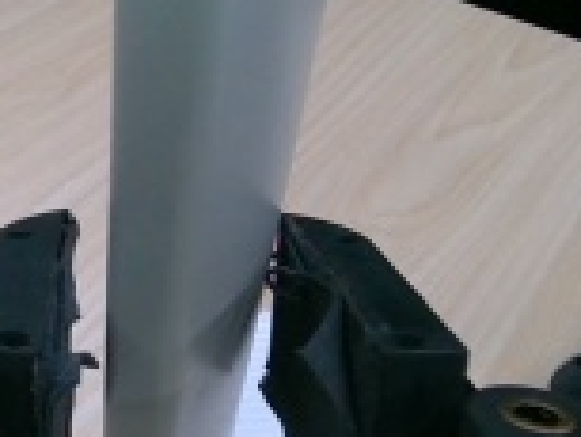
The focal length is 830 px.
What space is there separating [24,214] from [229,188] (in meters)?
0.262

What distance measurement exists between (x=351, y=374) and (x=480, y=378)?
228 millimetres

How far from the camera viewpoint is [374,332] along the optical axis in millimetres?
81

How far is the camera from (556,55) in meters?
0.483

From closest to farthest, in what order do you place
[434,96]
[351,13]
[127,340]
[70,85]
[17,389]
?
[17,389]
[127,340]
[70,85]
[434,96]
[351,13]

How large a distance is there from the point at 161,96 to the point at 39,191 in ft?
0.905

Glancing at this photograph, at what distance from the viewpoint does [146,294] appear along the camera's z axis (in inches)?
3.39

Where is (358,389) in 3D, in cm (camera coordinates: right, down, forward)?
(0.6, 1.6, 8.2)

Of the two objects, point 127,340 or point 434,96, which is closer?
point 127,340

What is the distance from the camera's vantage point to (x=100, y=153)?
1.177 feet

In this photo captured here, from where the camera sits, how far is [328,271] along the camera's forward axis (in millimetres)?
94

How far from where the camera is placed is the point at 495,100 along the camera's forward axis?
0.439 m

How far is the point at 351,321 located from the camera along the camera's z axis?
86mm

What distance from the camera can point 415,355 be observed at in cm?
7.7

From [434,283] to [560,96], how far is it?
0.541ft

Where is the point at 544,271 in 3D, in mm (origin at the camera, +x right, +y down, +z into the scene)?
(96, 21, 349)

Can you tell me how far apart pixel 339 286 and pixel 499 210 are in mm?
294

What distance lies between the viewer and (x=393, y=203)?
0.366m

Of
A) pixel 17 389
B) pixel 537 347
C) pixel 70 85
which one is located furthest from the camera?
pixel 70 85

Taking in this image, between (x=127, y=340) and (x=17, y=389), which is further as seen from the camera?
(x=127, y=340)

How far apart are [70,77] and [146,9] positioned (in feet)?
1.147

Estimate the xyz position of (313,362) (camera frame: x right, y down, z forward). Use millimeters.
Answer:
(2, 15, 87)

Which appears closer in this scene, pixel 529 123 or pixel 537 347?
pixel 537 347
